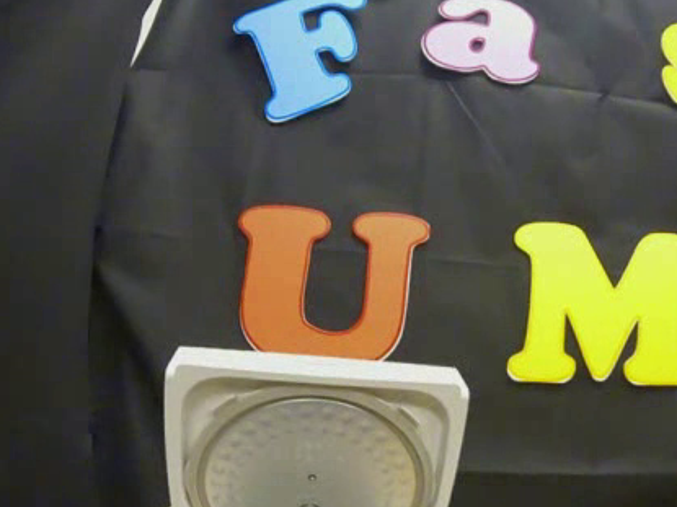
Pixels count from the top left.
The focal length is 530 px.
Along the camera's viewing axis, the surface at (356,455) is 36.3 centimeters out.
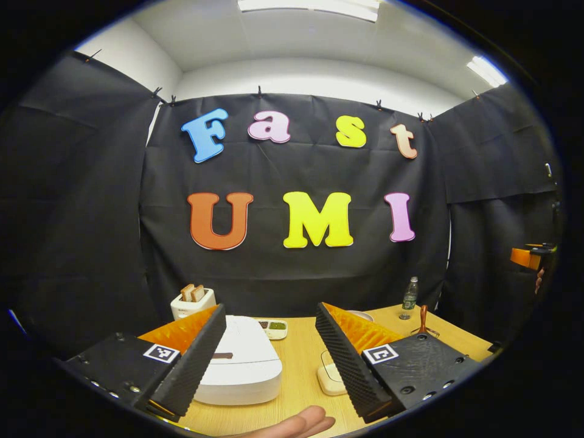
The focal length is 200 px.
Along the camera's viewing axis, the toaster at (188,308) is 49.4 centimeters out.
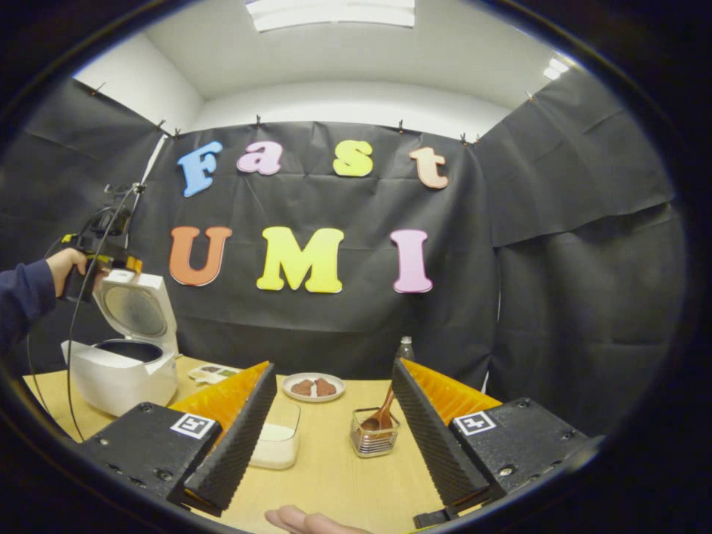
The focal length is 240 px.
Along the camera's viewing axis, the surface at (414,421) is 9.7 centimeters out.
